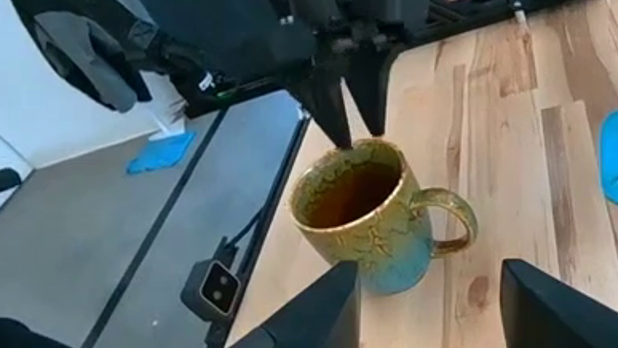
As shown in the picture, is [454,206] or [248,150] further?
[248,150]

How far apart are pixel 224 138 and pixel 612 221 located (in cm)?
265.3

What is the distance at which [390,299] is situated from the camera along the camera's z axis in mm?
448

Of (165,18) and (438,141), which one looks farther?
(165,18)

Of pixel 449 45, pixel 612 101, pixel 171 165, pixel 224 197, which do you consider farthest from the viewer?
pixel 171 165

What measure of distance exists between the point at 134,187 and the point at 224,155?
1.902ft

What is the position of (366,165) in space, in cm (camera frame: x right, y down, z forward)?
(5.1, -0.7, 44.7)

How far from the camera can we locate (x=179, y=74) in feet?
3.033

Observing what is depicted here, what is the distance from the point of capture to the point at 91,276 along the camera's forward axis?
253.0 cm

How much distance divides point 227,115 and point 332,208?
274.2 centimetres

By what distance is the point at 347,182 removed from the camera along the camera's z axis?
458 millimetres

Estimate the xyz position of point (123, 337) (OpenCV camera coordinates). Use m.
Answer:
(-0.695, 0.627, 2.082)

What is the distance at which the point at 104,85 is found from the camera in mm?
2935

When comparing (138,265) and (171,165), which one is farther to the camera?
(171,165)

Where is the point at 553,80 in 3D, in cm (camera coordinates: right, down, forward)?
(27.4, -10.5, 55.3)

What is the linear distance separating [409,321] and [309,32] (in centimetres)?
24.3

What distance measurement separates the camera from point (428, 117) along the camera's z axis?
619mm

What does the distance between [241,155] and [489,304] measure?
92.87 inches

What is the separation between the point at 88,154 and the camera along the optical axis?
3721 mm

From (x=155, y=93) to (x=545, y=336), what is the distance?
334.3 cm

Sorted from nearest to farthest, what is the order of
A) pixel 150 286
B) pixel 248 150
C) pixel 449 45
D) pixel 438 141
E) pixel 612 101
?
pixel 612 101, pixel 438 141, pixel 449 45, pixel 150 286, pixel 248 150

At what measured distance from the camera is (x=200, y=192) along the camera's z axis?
262.3 centimetres

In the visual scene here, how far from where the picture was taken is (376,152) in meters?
0.432
